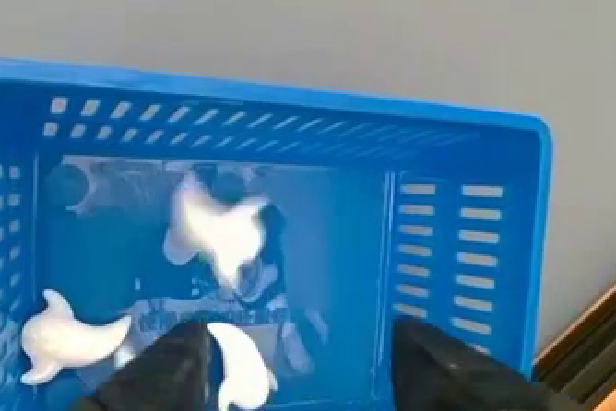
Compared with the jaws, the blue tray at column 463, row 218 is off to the right.
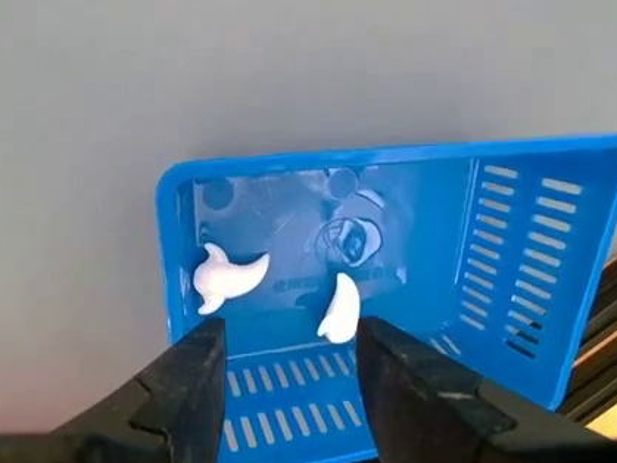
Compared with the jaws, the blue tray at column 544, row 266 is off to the right.
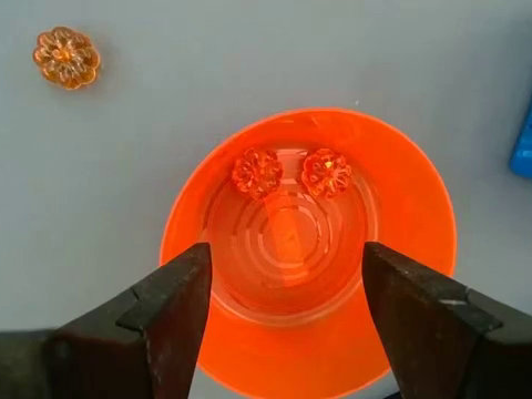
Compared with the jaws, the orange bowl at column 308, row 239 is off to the right.
